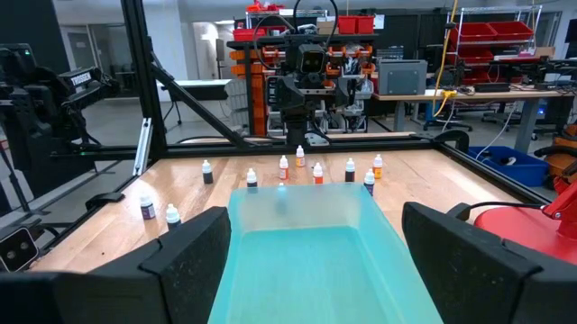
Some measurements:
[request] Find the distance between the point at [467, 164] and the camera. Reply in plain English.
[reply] The depth is 61.8 centimeters.
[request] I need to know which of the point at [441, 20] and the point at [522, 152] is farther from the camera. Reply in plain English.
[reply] Farther: the point at [441, 20]
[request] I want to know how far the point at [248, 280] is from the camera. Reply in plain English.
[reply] Roughly 33.4 centimeters from the viewpoint.
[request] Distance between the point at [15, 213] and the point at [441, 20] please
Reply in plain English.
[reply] Looks like 447.3 centimeters.
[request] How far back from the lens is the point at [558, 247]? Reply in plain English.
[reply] It's about 31.9 centimeters away.
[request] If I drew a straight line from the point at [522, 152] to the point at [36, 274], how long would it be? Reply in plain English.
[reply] Around 322.4 centimeters, point to point.
